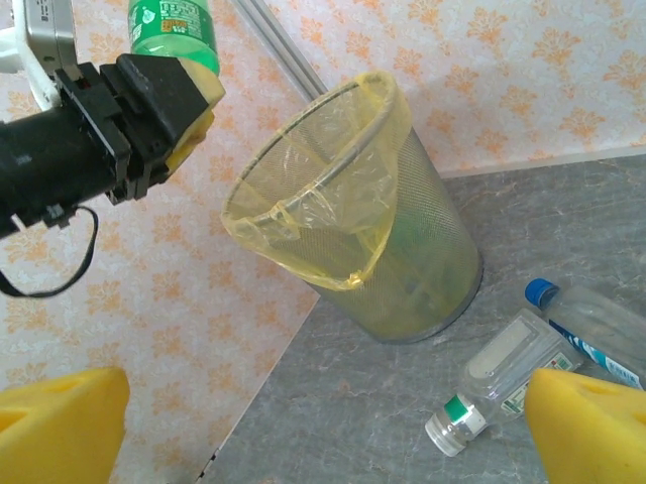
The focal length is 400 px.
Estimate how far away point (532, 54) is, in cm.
53.8
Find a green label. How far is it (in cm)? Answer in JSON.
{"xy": [153, 17], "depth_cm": 26.7}
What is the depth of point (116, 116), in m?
0.222
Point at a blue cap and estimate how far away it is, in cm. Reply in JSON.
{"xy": [539, 291], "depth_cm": 42.3}
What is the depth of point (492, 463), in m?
0.378
